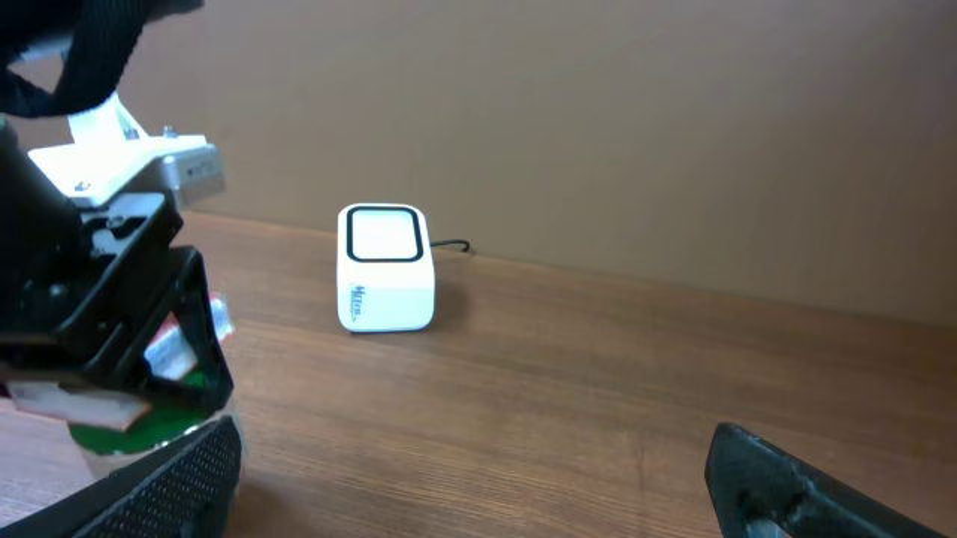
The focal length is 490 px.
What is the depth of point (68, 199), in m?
0.169
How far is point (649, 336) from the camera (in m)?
0.492
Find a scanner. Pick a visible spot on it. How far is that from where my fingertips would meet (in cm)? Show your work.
Where the fingertips would meet: at (472, 445), depth ≈ 9.5 cm
Scanner: at (386, 268), depth ≈ 44.7 cm
Ahead = object depth - fingertip depth = 44.7 - 9.5 = 35.2 cm
Right of the fingertips ≈ -8.0 cm
Down from the fingertips ≈ -3.4 cm
Straight-line distance = √(ahead² + right² + down²) = √(35.2² + (-8.0)² + (-3.4)²) = 36.3 cm
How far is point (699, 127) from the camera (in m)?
0.532
